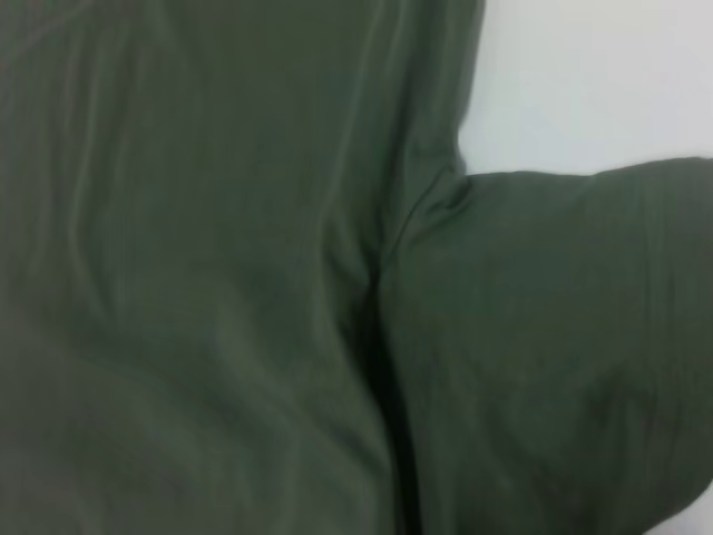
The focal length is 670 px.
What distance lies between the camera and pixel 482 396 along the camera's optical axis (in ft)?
0.707

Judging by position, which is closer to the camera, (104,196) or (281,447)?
(281,447)

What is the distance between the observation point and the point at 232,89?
12.62 inches

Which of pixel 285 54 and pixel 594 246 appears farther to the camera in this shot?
pixel 285 54

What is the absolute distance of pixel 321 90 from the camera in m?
0.290

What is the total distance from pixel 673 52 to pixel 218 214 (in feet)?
0.625

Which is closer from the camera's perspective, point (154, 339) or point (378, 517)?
point (378, 517)

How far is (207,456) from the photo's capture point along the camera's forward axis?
26.8 centimetres

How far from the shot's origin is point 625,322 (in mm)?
199

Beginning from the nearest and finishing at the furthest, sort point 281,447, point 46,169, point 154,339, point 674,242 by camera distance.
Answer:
point 674,242 → point 281,447 → point 154,339 → point 46,169

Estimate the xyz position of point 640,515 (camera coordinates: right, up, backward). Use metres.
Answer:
(0.076, -0.068, -0.186)

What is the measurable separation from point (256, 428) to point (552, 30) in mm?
180

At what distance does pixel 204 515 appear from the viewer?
26.2 cm

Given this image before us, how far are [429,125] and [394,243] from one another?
0.047 metres

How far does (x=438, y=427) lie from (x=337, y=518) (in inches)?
1.89

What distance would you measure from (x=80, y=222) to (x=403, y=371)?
214mm

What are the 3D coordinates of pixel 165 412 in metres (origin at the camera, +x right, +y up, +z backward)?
(-0.083, -0.061, -0.286)

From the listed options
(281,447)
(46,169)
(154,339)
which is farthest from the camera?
(46,169)

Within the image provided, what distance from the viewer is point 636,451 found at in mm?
190

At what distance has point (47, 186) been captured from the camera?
0.387 meters

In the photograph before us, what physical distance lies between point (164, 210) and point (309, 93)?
0.301 feet

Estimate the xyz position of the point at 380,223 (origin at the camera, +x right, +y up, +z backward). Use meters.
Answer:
(0.006, 0.017, -0.252)

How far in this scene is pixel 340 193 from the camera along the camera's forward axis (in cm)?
26.6
